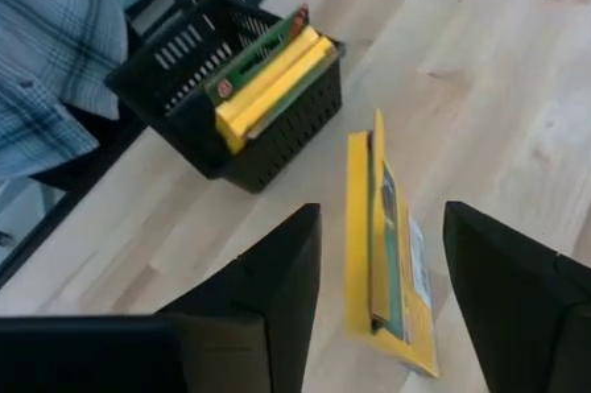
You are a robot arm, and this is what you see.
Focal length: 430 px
Distance from the claw tips to the black basket at (292, 127) is estimated at 16.7 centimetres.
